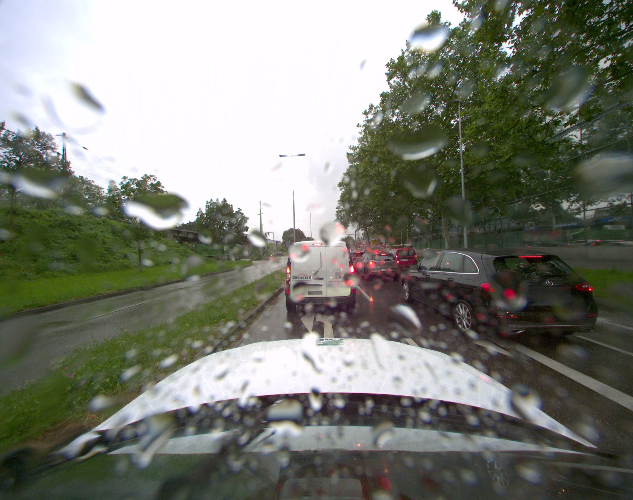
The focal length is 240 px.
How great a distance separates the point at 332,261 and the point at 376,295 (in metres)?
6.43

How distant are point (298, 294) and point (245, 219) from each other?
29773 millimetres

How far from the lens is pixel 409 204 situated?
75.0ft

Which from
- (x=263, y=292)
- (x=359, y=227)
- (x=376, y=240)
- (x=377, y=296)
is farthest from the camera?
(x=359, y=227)

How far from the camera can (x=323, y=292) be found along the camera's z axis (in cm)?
556

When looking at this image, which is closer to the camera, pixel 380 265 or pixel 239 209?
pixel 380 265

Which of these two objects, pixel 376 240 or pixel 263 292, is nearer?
pixel 263 292

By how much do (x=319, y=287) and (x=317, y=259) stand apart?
0.65 meters

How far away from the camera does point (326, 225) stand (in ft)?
18.8

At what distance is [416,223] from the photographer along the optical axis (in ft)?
95.4

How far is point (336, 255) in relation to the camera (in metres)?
5.62

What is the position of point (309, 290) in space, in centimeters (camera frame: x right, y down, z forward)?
(-26, 97, 557)

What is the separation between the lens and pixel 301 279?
561 centimetres

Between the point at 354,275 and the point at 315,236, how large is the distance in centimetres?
130

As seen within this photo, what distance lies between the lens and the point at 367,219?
3829 centimetres

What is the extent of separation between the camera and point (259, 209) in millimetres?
53050

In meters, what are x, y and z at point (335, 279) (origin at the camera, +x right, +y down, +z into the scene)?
(0.34, 0.72, 5.61)

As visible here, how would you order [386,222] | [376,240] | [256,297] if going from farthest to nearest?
[376,240]
[386,222]
[256,297]

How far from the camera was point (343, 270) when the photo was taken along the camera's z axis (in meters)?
5.61

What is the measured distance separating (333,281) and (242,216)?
29.4 m

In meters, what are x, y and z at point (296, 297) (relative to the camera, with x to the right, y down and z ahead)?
(-0.58, 1.12, 5.51)

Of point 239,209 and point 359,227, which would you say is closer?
point 239,209

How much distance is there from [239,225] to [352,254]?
1197 inches
